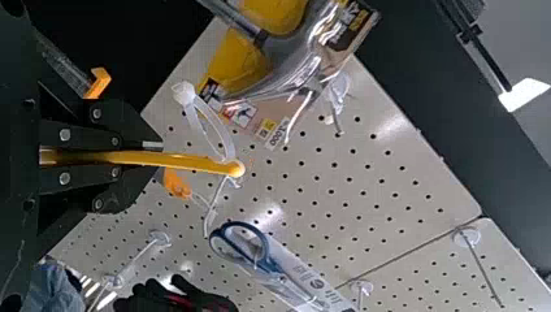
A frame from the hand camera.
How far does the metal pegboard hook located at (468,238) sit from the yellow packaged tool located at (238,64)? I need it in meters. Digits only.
0.377
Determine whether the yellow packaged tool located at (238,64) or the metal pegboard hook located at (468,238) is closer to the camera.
yellow packaged tool
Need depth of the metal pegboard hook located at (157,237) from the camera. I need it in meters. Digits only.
0.448
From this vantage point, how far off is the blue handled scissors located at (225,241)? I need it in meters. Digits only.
0.319
